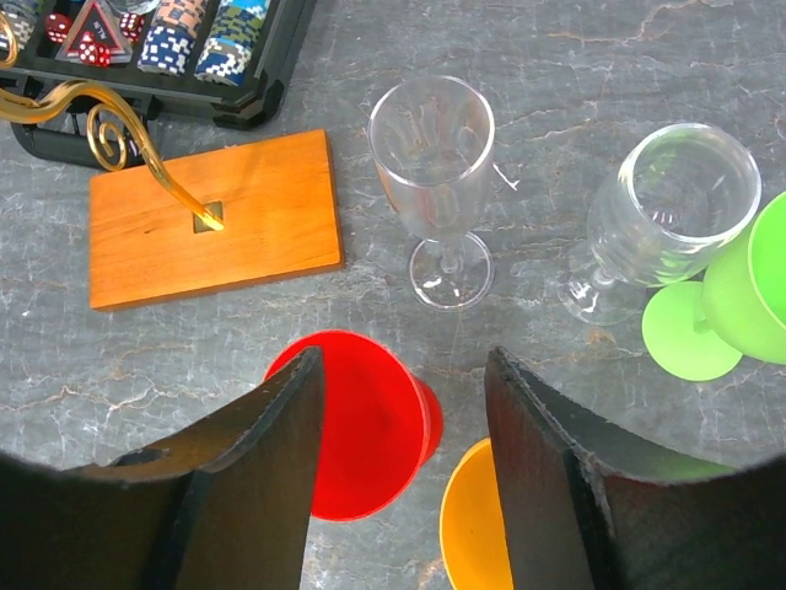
What's the sideways correction so the jaws line up with the golden rack curl?
Options: right 18.2 centimeters | left 18.2 centimeters
left 18.2 centimeters
After going 8 centimeters forward, am I still short of the golden rack curl?
Options: No | Yes
Yes
